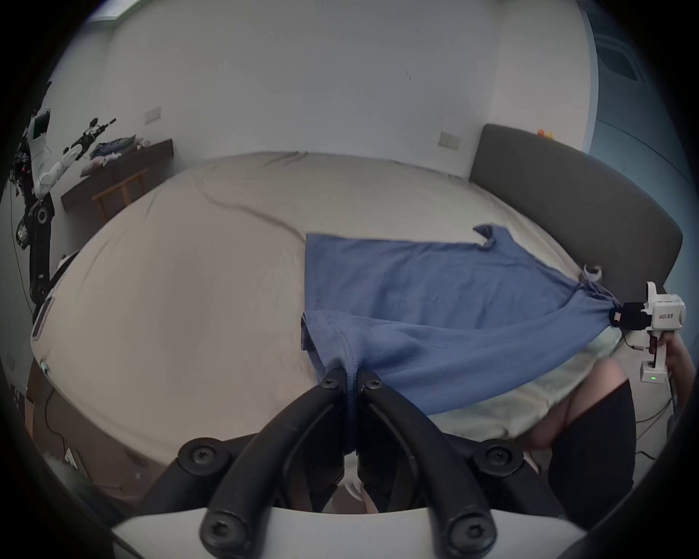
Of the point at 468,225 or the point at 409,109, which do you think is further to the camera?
the point at 409,109

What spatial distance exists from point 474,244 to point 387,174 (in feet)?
2.174

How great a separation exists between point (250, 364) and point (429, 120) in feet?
5.200

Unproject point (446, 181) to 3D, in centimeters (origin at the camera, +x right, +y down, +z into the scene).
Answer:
(56.3, -57.8, 103.6)

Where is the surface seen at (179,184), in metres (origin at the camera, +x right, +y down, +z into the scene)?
(-0.777, -0.439, 0.665)

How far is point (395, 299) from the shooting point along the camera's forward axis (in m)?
0.266

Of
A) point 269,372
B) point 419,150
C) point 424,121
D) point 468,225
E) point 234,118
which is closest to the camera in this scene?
point 269,372

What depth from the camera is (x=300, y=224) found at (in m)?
0.437

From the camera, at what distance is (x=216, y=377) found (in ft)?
0.607

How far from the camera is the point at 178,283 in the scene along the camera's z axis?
27.0 cm

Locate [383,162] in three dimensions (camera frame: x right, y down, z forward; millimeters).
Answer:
(208, -725, 1130)

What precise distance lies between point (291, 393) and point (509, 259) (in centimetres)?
48.2

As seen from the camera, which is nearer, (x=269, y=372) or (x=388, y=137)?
(x=269, y=372)

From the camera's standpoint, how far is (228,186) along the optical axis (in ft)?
2.007

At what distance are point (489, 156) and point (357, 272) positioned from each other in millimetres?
1457

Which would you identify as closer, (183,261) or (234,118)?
(183,261)

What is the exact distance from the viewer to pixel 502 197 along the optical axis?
100.4cm

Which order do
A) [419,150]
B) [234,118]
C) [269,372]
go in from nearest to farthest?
[269,372] < [234,118] < [419,150]

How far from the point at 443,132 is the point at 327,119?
0.795 m

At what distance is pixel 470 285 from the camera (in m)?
0.298

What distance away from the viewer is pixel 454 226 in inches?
21.22

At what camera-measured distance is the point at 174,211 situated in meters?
0.460

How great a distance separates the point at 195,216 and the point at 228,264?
0.281m
